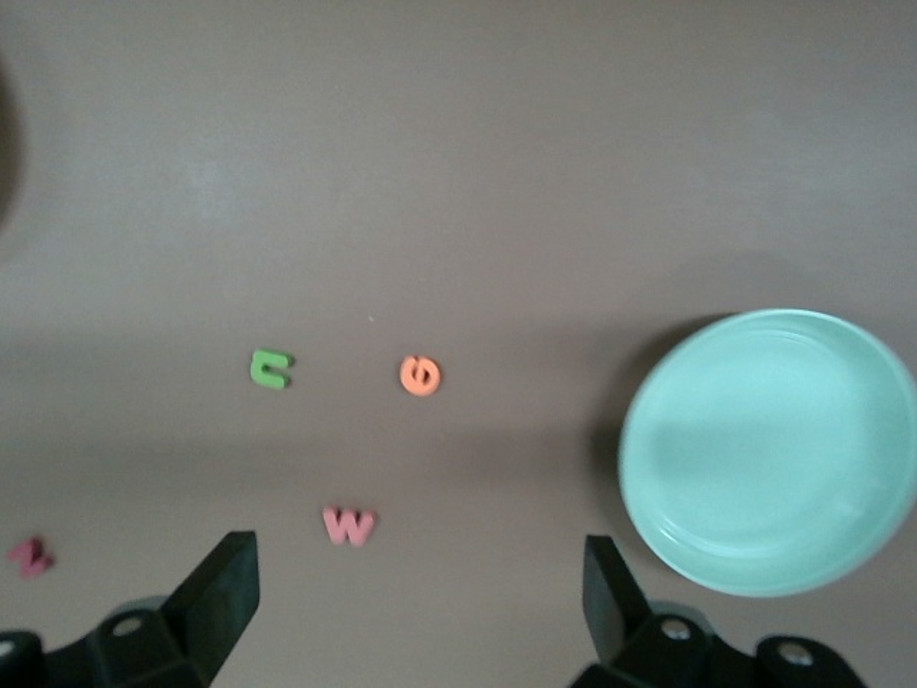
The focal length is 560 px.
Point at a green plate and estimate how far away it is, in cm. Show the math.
Location: (768, 440)
Opposite edges: (767, 310), (767, 595)
Size in pixels = 595 - 310 = 285 px
True size ≈ 19.9 cm
Distance = focal length · true size / size in pixels = 560 · 19.9 / 285 = 39.1 cm
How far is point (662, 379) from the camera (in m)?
0.362
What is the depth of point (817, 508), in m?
0.387
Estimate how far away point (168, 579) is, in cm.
40.7
